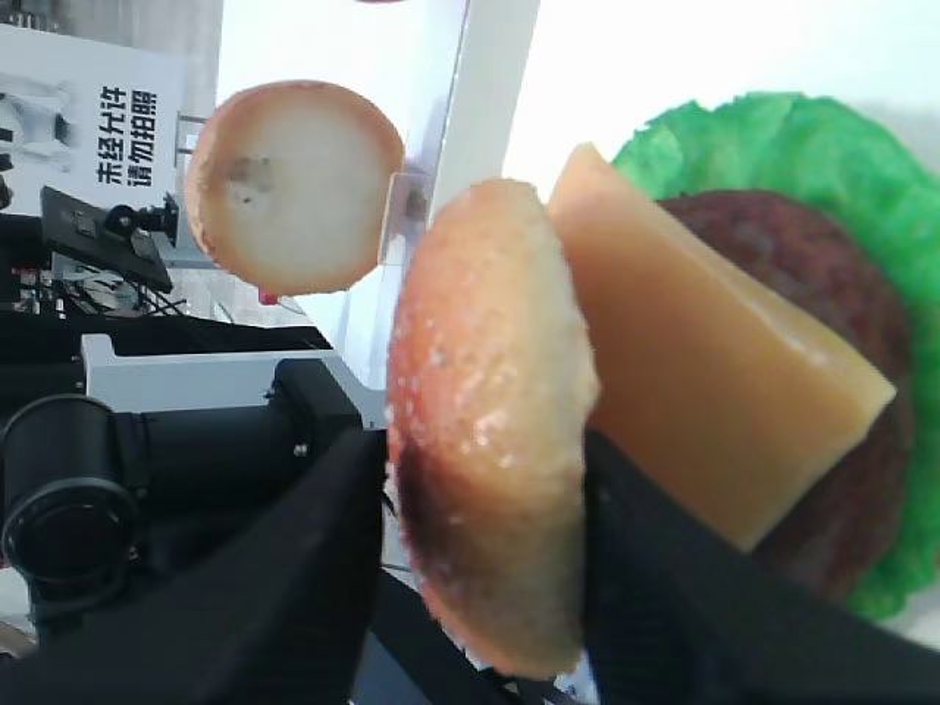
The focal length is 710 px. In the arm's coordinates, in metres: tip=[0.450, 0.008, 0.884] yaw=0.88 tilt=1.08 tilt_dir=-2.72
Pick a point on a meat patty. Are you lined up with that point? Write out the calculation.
Meat patty: at (833, 536)
Going straight down, the gripper lands at: (471, 477)
Gap right in the image ≈ 0.030 m
Gap up in the image ≈ -0.010 m
Image right, in the arm's axes = (cos(yaw), sin(yaw)) = (cos(0.88), sin(0.88)) = (0.637, 0.771)
Image up, in the arm's axes = (-sin(yaw), cos(yaw)) = (-0.771, 0.637)
Move = gap right × image right + gap up × image up = 0.030 × (0.637, 0.771) + (-0.010) × (-0.771, 0.637) = (0.027, 0.017) m
Target = tip + move = (0.450, 0.008) + (0.027, 0.017) = (0.477, 0.025) m
Distance to move = √(0.027² + 0.017²) = 0.032 m
Lined up (within 0.02 m)? 0.032 ≥ 0.02, so no
